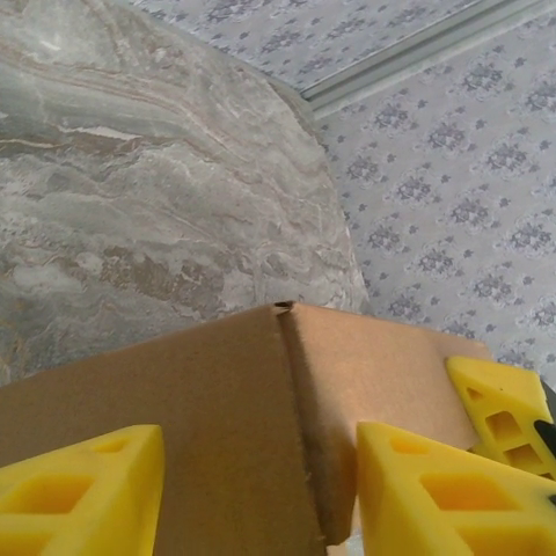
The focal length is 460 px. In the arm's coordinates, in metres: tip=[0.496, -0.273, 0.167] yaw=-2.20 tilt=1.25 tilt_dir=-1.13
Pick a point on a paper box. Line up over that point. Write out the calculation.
Paper box: pixel (220, 405)
Where the gripper would land: (255, 449)
Error right in the image ≈ -0.006 m
Error up in the image ≈ 0.008 m
Image right, in the arm's axes = (cos(yaw), sin(yaw)) = (cos(-2.20), sin(-2.20)) = (-0.589, -0.808)
Image up, in the arm's axes = (-sin(yaw), cos(yaw)) = (0.808, -0.589)
Move = error right × image right + error up × image up = -0.006 × (-0.589, -0.808) + 0.008 × (0.808, -0.589) = (0.010, 0.000) m
Goal = tip + move = (0.496, -0.273) + (0.010, 0.000) = (0.506, -0.273) m
Length of the move = √(0.010² + 0.000²) = 0.010 m
Lined up before the move (within 0.02 m)? 0.010 < 0.02, so yes
